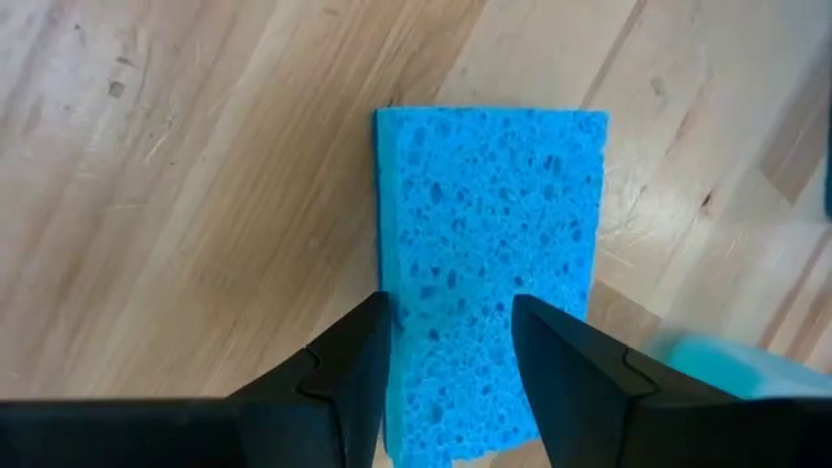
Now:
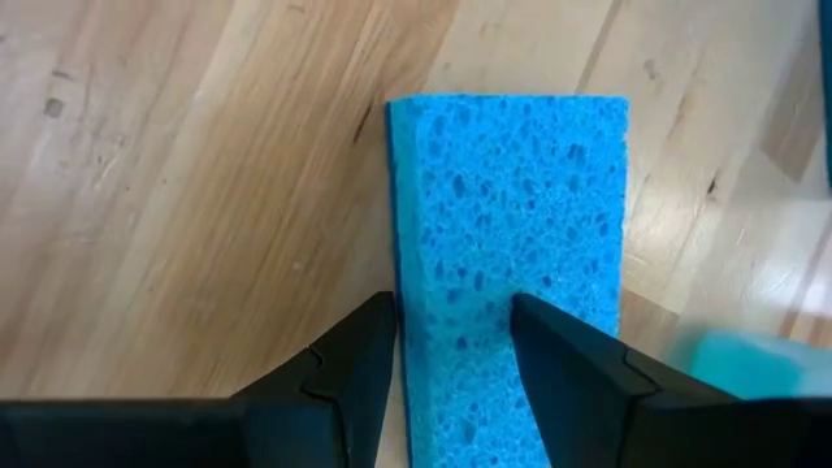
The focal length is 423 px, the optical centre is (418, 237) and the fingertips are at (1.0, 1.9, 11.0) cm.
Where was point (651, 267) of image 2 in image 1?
[640, 271]
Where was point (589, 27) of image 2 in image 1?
[601, 44]
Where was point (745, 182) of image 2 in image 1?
[740, 199]
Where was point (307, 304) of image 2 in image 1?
[320, 276]
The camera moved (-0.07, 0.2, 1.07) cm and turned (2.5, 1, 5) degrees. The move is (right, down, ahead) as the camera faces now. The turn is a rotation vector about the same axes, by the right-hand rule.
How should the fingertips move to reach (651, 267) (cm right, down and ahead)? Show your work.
Match in image 1: (640, 271)
Lens distortion: small, but the point shifts too little to triangulate reliably
Depth ≈ 14.3 cm
Right of the camera = (x − centre x) × depth ÷ focal length = (651 − 418) × 14.3 ÷ 423 = 7.9 cm
Down from the camera = (y − centre y) × depth ÷ focal length = (267 − 237) × 14.3 ÷ 423 = 1.0 cm
From the fingertips = (right, down, depth) − fingertips = (7.9, 1.0, 14.3) − (1.0, 1.9, 11.0) = (6.9, -0.9, 3.3) cm
Is that point where the fingertips would close? no
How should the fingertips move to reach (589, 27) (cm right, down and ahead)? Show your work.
Match in image 1: (601, 44)
Lens distortion: small
With the camera's turn undone = (601, 44) rotated by (-2.5, -1, -5) degrees = (573, 53)
Disparity in y = 53 − 27 = 26 px
Pixels from centre = 53 − 237 = -184 px
Depth = (focal length × move down − pixels from centre × move ahead) ÷ disparity = (423 × 0.2 − (-184) × 1.07) ÷ 26 = (84.6 − (-196.88)) ÷ 26 = 281.48 ÷ 26 = 10.8 cm
Right of the camera = (x − centre x) × depth ÷ focal length = (589 − 418) × 10.8 ÷ 423 = 4.4 cm
Down from the camera = (y − centre y) × depth ÷ focal length = (27 − 237) × 10.8 ÷ 423 = -5.4 cm
From the fingertips = (right, down, depth) − fingertips = (4.4, -5.4, 10.8) − (1.0, 1.9, 11.0) = (3.4, -7.3, -0.2) cm
Is that point where the fingertips would close? no
